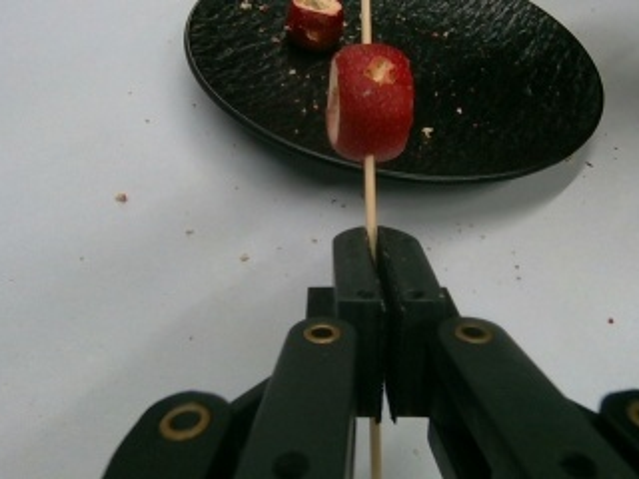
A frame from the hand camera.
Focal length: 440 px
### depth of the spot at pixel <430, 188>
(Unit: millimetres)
187 millimetres.

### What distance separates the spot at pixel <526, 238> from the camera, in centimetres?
17.5 centimetres.

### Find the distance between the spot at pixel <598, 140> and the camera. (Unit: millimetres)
219 millimetres.

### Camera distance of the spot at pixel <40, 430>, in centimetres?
12.0 centimetres.

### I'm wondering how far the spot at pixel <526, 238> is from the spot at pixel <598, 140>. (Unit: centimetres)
8.9 centimetres.

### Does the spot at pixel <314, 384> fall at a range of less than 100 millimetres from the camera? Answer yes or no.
Yes.

